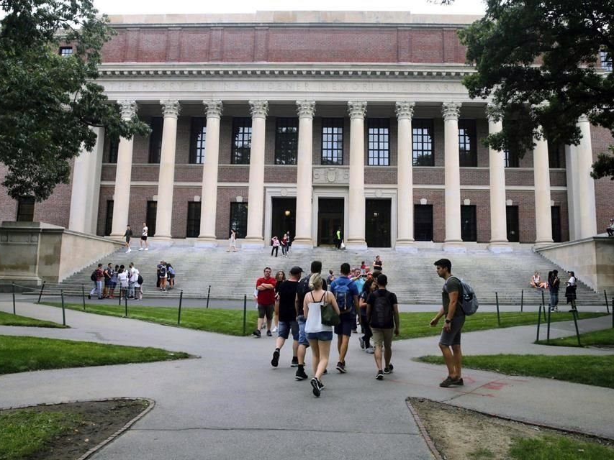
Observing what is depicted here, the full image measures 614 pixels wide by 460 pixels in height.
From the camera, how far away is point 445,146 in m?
35.0

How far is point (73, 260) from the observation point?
27.2 metres

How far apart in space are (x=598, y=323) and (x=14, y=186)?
3184cm

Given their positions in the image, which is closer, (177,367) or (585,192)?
(177,367)

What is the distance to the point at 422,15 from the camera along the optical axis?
38.6 m

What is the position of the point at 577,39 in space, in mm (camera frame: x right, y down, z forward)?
(7422, -5220, 13881)

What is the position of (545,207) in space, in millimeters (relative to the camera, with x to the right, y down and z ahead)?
(16115, -1532, 34273)

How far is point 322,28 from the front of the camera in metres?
38.1

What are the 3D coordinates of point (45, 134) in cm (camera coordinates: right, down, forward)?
(-850, -310, 1675)

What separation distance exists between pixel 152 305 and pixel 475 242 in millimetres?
24116

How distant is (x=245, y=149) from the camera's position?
130 feet

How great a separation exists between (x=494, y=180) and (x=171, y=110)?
75.0 feet

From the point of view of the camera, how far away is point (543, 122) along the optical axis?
15.7 metres

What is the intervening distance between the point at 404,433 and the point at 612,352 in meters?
7.59

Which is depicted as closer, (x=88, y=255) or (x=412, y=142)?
(x=88, y=255)

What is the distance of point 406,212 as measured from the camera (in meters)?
34.2

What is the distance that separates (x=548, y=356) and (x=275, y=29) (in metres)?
34.0

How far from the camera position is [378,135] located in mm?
39477

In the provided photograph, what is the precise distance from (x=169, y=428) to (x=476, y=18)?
39.1 m

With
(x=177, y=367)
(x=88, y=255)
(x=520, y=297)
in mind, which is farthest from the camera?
(x=88, y=255)

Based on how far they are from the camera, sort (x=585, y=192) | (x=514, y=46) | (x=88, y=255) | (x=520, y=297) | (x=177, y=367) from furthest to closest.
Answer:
(x=585, y=192) > (x=88, y=255) > (x=520, y=297) > (x=514, y=46) > (x=177, y=367)

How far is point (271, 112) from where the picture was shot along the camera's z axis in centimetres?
3905
